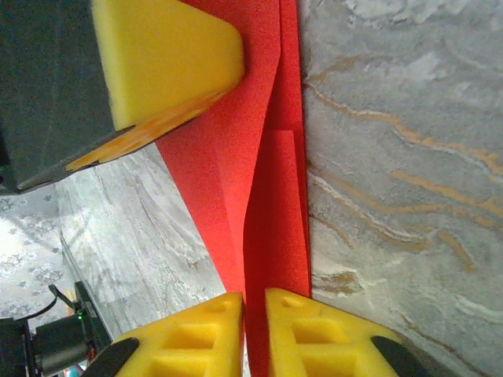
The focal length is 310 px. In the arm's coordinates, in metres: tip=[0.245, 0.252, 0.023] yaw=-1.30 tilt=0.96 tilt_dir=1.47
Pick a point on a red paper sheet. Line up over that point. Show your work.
Red paper sheet: at (240, 177)
Where the gripper would land: (256, 304)
Offset right in the image ≈ -0.008 m
Offset up in the image ≈ 0.039 m
Image right, in the arm's axes = (cos(yaw), sin(yaw)) = (cos(-1.30), sin(-1.30)) = (0.267, -0.964)
Image up, in the arm's axes = (-sin(yaw), cos(yaw)) = (0.964, 0.267)
Move = offset right * image right + offset up * image up = -0.008 * (0.267, -0.964) + 0.039 * (0.964, 0.267) = (0.035, 0.018) m
Target = tip + move = (0.245, 0.252) + (0.035, 0.018) = (0.280, 0.270) m
Distance to move = sqrt(0.035^2 + 0.018^2) = 0.039 m
Lined up already (within 0.02 m)? 0.039 >= 0.02, so no
